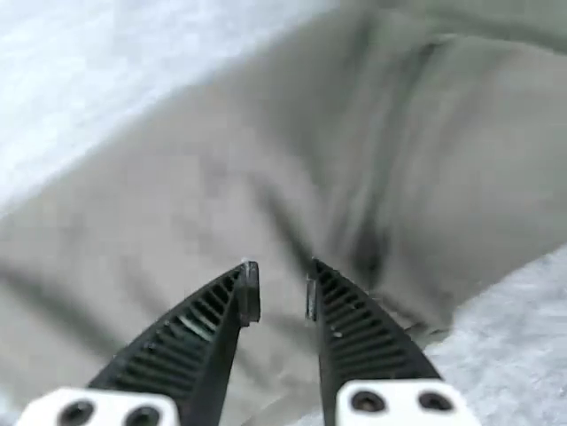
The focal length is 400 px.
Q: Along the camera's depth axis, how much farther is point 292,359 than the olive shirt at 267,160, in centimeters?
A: 2.8 centimeters more distance.
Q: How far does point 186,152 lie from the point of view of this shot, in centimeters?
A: It's roughly 18.0 centimeters from the lens.
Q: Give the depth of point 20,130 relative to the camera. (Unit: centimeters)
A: It's roughly 18.0 centimeters from the lens.
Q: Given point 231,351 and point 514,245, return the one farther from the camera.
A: Looks like point 514,245.
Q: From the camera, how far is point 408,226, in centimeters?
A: Approximately 18.6 centimeters.
